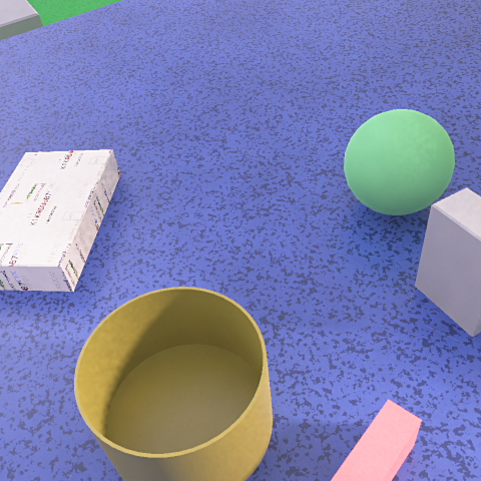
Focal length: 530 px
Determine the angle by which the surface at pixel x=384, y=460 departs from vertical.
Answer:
90°
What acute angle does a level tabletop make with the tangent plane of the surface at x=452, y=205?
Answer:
0°
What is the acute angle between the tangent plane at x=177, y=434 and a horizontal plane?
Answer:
0°
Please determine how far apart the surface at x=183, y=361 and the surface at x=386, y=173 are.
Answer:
13.6 cm
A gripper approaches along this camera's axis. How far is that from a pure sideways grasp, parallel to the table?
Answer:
45°
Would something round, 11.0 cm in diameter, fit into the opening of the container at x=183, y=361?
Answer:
no
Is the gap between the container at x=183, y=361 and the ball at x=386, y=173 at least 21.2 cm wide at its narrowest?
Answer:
no
